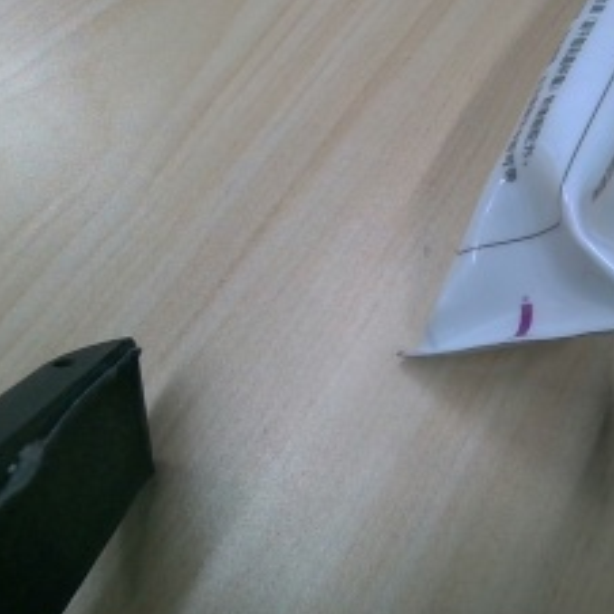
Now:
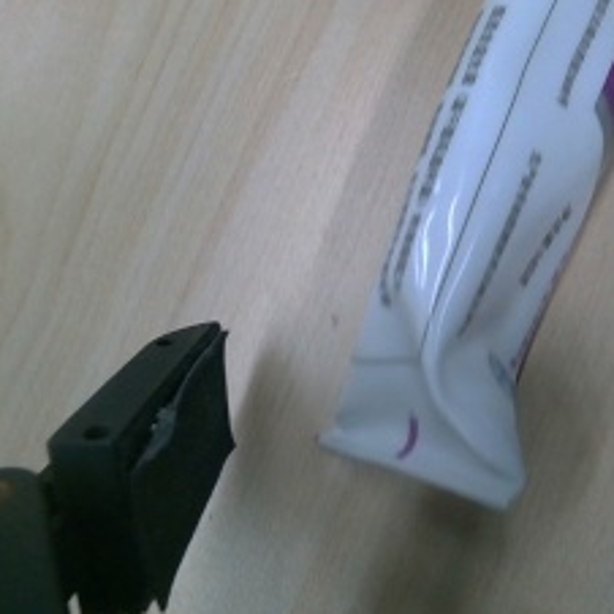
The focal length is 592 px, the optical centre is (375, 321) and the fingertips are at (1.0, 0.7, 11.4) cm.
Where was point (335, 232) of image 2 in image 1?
[435, 175]
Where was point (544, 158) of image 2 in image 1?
out of view
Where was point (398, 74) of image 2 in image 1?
[502, 64]
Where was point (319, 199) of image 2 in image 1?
[420, 149]
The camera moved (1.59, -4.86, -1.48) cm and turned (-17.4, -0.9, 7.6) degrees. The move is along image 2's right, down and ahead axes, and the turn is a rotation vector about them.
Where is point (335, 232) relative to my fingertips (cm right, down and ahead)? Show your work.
In image 1: (435, 175)
Lens distortion: small
Without the rotation = (435, 175) rotated by (17.4, 0.9, -7.6) degrees = (418, -47)
Disparity in y = -47 - 232 = -279 px
Pixels from centre = -47 - 321 = -368 px
Depth = (focal length * move down - pixels from centre * move ahead) / disparity = (592 * (-4.86) - (-368) * (-1.48)) / (-279) = (-2877.12 - 544.64) / (-279) = -3421.76 / (-279) = 12.3 cm
Right of the camera = (x - centre x) * depth / focal length = (335 - 375) * 12.3 / 592 = -0.8 cm
Down from the camera = (y - centre y) * depth / focal length = (232 - 321) * 12.3 / 592 = -1.8 cm
From the fingertips = (right, down, depth) - fingertips = (-0.8, -1.8, 12.3) - (1.0, 0.7, 11.4) = (-1.8, -2.5, 0.9) cm
Is that point where the fingertips would close? no
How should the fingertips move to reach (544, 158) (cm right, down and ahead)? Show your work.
In image 1: out of view, so can't triangulate
Estimated depth ~ 9.5 cm
Right of the camera = (x - centre x) * depth / focal length = (544 - 375) * 9.5 / 592 = 2.7 cm
Down from the camera = (y - centre y) * depth / focal length = (158 - 321) * 9.5 / 592 = -2.6 cm
From the fingertips = (right, down, depth) - fingertips = (2.7, -2.6, 9.5) - (1.0, 0.7, 11.4) = (1.7, -3.3, -1.9) cm
Is that point where the fingertips would close? no
